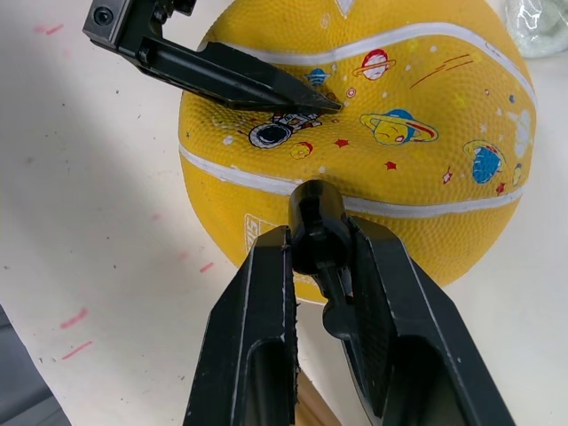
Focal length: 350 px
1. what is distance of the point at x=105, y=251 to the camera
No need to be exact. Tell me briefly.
The point at x=105, y=251 sits 27 centimeters from the camera.
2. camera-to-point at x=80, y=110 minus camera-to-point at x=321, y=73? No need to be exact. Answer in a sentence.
The front-to-back separation from the point at x=321, y=73 back to the point at x=80, y=110 is 13 centimeters.
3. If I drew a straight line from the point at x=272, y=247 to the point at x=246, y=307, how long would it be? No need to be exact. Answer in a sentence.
The estimated distance from the point at x=246, y=307 to the point at x=272, y=247 is 2 centimeters.
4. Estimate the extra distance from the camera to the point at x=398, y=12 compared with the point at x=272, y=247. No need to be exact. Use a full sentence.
The depth of the point at x=398, y=12 minus the depth of the point at x=272, y=247 comes out to 5 centimeters.
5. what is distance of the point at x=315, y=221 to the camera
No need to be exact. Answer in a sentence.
Along the camera's viewing axis, the point at x=315, y=221 is 9 centimeters out.
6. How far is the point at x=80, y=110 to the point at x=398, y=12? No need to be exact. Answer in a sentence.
The direct distance between the point at x=80, y=110 and the point at x=398, y=12 works out to 26 centimeters.
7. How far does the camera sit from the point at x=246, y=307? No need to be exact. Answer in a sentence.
Seen from the camera, the point at x=246, y=307 lies at a depth of 7 centimeters.
